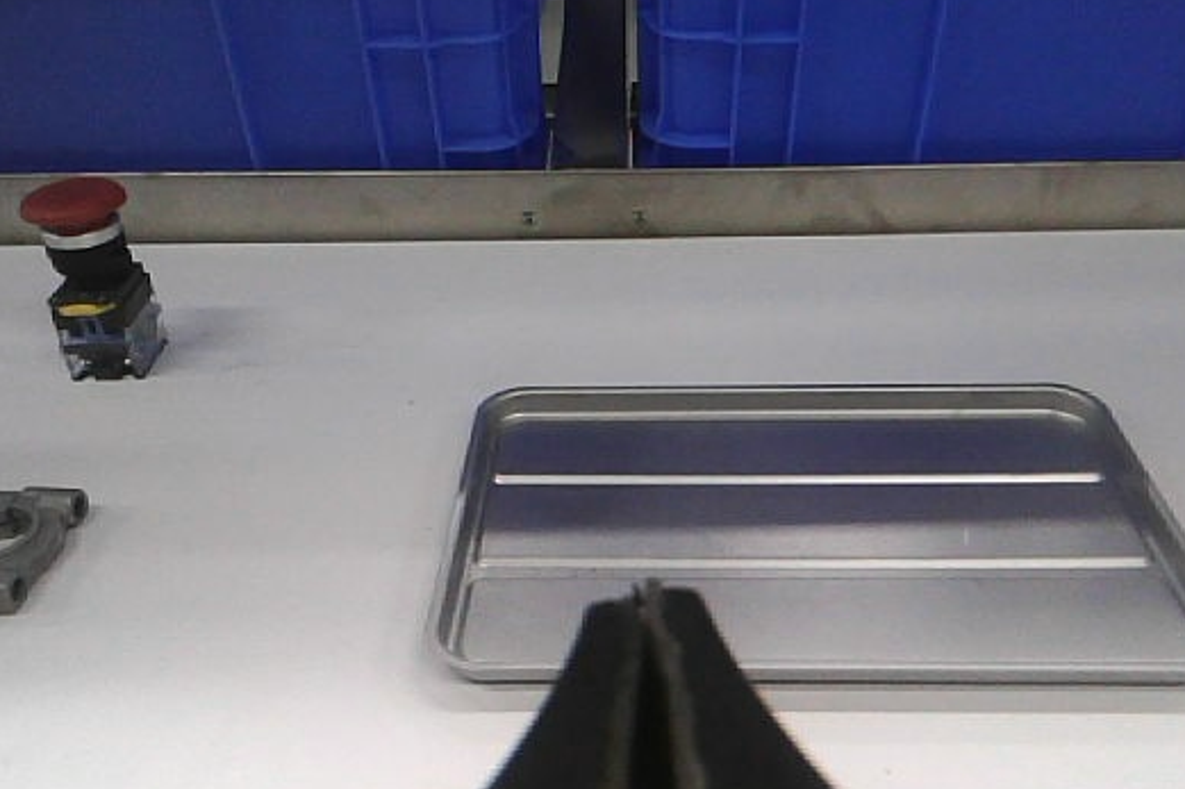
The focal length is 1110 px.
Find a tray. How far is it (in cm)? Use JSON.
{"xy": [983, 535], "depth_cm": 36.3}
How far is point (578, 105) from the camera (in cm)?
57.9
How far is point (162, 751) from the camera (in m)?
0.303
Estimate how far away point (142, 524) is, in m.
0.381
